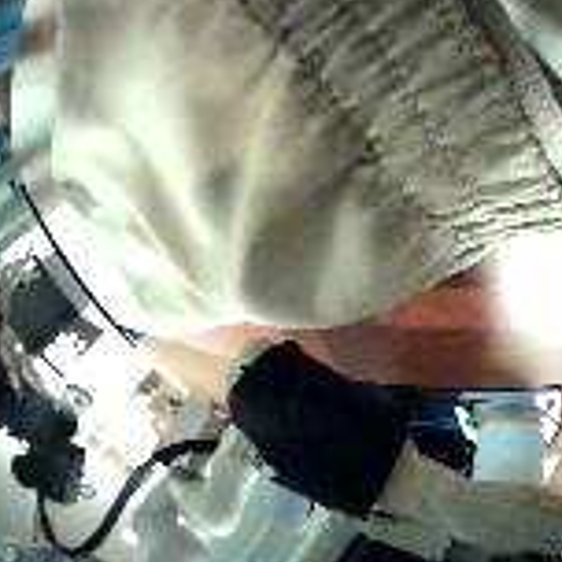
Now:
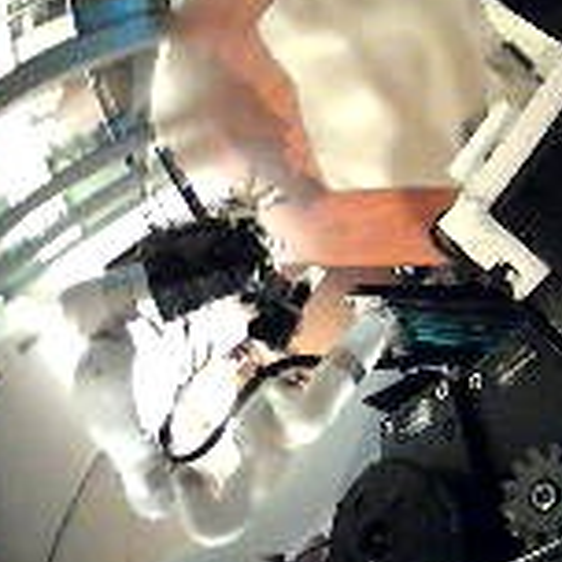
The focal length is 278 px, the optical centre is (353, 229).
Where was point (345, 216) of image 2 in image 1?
hidden
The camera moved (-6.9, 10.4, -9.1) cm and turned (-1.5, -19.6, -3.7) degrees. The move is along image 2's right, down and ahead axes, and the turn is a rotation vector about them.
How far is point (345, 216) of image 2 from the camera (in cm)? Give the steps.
In image 1: hidden, so can't triangulate
Estimated depth ~ 44.2 cm
